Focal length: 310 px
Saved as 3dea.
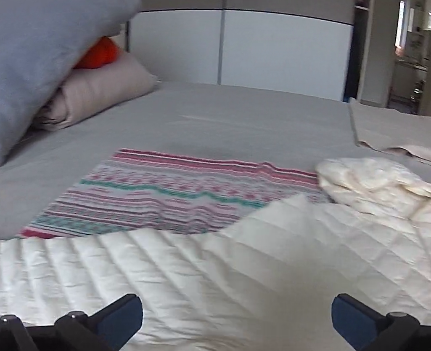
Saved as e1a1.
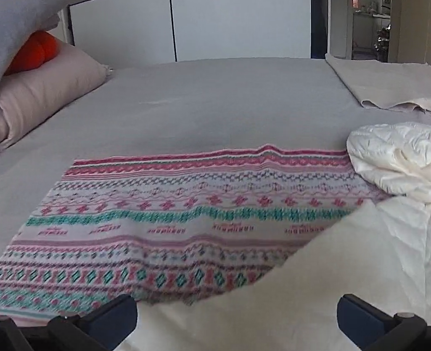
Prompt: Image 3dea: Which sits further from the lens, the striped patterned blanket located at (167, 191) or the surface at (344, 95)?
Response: The surface at (344, 95), by depth.

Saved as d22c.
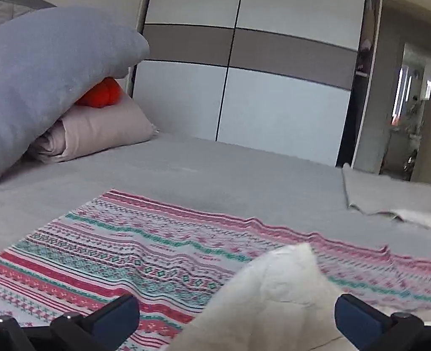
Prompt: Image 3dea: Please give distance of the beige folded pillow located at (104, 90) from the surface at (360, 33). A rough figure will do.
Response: 1.77 metres or so.

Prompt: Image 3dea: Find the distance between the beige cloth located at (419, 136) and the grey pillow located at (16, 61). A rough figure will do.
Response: Estimated: 1.22 metres.

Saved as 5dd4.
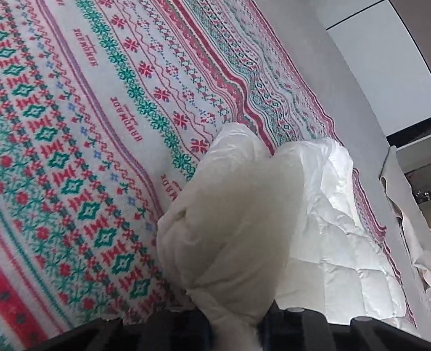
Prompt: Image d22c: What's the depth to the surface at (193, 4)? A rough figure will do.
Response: The depth is 2.11 metres.

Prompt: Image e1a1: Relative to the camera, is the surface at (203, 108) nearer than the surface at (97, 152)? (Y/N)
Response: N

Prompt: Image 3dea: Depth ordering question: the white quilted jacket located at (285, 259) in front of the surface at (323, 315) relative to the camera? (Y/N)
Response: N

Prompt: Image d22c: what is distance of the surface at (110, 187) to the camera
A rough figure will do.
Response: The depth is 0.68 metres.

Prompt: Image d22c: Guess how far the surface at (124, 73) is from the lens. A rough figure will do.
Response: The camera is 1.17 metres from the surface at (124, 73).

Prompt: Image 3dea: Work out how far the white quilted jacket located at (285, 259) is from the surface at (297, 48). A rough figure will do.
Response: It's about 1.96 metres.

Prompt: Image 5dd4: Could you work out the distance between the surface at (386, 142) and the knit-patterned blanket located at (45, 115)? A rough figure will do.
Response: Around 1.35 metres.

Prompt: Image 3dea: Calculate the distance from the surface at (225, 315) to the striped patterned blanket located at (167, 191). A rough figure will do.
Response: 0.28 metres or so.

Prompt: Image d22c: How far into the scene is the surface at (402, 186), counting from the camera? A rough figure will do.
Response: Estimated at 1.16 metres.

